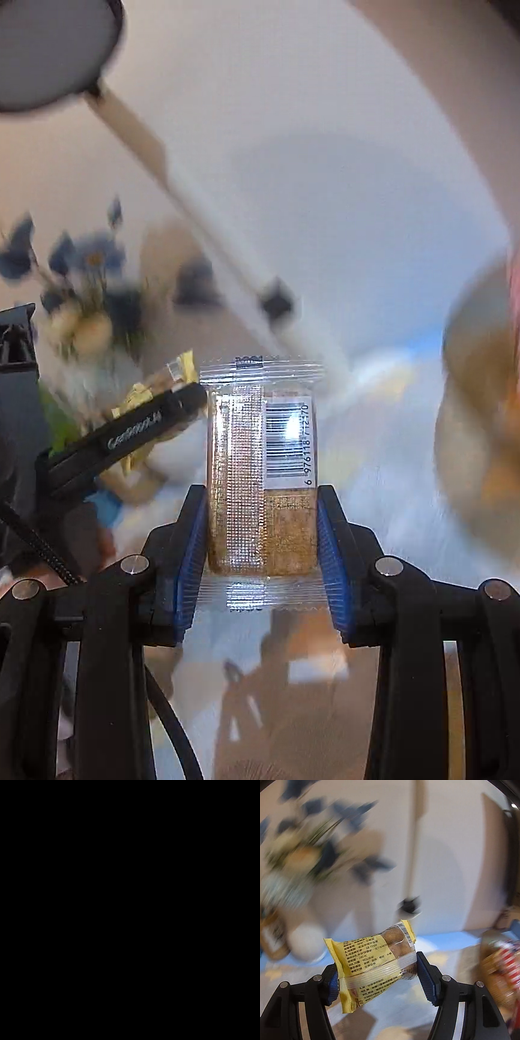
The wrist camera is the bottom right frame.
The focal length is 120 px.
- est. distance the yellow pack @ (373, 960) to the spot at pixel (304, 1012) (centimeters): 19.4
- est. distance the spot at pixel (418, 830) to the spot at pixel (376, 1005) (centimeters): 29.2
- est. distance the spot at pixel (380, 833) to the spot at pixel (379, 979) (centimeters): 24.3
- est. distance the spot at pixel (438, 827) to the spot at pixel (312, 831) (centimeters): 25.6
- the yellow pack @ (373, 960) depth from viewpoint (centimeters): 8.7
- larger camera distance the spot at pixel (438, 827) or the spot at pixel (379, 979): spot at pixel (438, 827)
